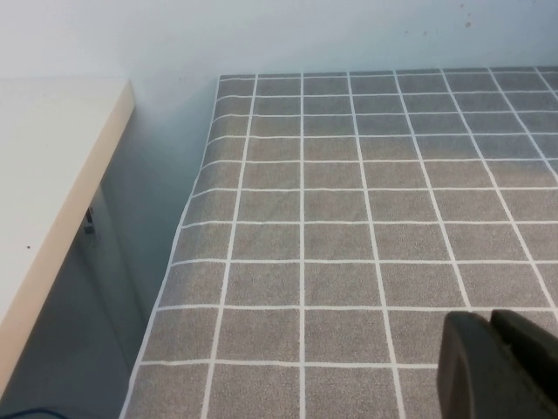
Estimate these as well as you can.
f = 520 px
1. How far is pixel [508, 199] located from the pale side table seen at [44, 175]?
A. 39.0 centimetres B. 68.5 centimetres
A
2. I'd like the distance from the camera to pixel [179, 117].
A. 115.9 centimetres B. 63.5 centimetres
B
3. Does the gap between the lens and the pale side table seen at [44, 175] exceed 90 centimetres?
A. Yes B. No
B
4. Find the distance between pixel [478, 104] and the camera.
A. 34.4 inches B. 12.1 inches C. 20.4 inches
C
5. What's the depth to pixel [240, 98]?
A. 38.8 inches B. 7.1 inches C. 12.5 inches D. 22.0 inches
D
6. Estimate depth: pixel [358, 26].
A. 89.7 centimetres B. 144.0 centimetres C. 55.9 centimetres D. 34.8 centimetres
C
